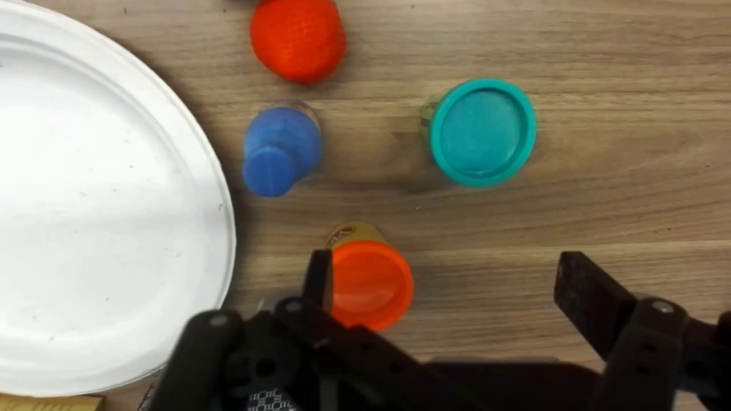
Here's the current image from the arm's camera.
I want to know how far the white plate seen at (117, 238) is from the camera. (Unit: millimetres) It's 244 mm away.
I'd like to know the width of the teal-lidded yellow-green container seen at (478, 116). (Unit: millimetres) roughly 51 mm
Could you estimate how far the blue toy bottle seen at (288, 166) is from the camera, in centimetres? The depth is 13.4 cm.
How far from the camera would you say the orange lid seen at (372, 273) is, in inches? 8.3 in or so.
